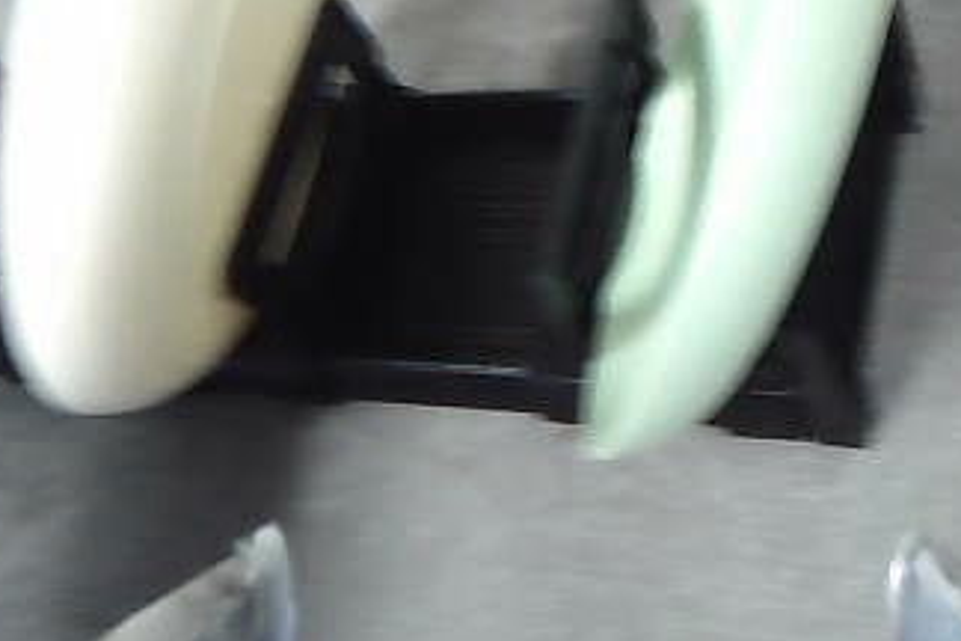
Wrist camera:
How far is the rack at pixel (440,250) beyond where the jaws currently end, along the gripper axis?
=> About 315mm, forward only.
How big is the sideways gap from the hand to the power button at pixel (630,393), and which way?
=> I don't see any power button in this image.
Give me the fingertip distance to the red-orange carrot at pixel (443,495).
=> I'd need a view that shows the red-orange carrot, and this one doesn't.
